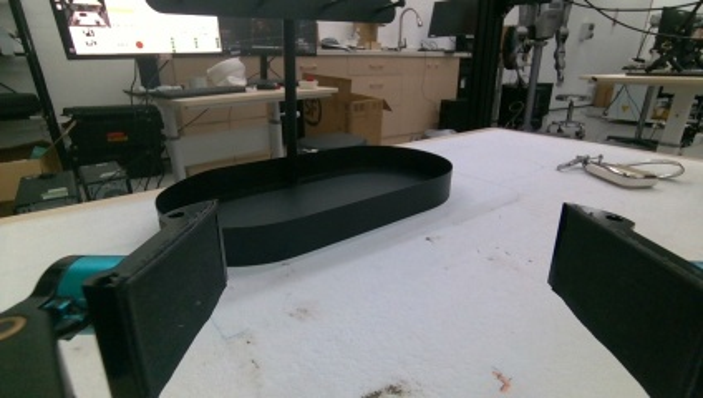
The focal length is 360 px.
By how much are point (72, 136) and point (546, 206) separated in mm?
2696

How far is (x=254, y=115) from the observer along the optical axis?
2.197 m

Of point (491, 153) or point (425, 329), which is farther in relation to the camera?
point (491, 153)

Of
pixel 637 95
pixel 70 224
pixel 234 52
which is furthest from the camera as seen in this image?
pixel 637 95

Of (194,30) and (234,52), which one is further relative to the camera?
(234,52)

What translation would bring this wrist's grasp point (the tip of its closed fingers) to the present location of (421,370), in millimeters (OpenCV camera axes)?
(23, 73, 55)

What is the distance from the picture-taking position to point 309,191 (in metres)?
0.391

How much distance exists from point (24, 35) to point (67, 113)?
0.449m

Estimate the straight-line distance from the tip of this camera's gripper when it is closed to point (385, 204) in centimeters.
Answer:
19.3

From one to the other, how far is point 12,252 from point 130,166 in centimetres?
242.7

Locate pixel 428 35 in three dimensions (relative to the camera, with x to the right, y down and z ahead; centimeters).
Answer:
(71.2, -151.3, 332.2)

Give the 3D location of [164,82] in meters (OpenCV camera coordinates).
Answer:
(-0.912, -0.571, 1.748)

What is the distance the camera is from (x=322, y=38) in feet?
9.370

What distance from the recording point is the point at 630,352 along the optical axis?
68 mm

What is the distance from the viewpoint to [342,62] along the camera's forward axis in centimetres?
277.0

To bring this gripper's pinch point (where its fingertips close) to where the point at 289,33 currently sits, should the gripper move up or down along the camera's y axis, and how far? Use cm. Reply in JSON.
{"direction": "up", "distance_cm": 16.5}

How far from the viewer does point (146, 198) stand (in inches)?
15.01

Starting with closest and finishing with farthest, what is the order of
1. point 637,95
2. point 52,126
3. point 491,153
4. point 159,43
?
1. point 491,153
2. point 159,43
3. point 52,126
4. point 637,95

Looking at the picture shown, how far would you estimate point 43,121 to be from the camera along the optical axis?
2.324 metres

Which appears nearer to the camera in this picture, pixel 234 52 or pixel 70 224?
pixel 70 224

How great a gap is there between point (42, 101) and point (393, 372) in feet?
9.322

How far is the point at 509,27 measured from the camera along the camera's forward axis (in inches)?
131.52

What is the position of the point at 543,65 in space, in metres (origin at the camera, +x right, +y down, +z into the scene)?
(2.015, -1.407, 3.766)

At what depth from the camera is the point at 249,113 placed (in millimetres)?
2178

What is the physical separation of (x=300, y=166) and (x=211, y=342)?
257 millimetres

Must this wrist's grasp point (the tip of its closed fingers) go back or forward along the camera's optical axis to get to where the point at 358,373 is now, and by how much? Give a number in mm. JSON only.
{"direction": "forward", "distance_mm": 53}

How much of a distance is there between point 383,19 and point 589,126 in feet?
14.378
